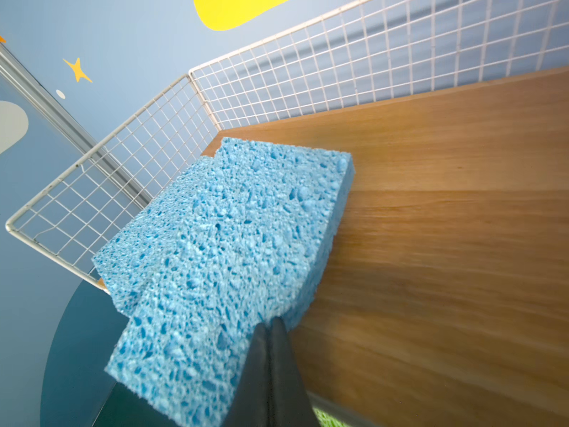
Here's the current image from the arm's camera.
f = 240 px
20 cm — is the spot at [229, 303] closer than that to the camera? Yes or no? Yes.
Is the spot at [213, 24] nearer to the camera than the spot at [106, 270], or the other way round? Looking at the spot at [106, 270] and the spot at [213, 24], what sits nearer the lens is the spot at [106, 270].
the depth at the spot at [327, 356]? From where the picture was taken, the spot at [327, 356] is about 10.1 cm away.
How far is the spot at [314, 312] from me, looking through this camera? The depth at the spot at [314, 312] is 11.4 cm.
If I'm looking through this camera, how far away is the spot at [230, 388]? The camera sees the spot at [230, 388] at a depth of 8.0 cm.
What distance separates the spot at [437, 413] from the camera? The range from the camera to the spot at [437, 413] is 8.5 cm.
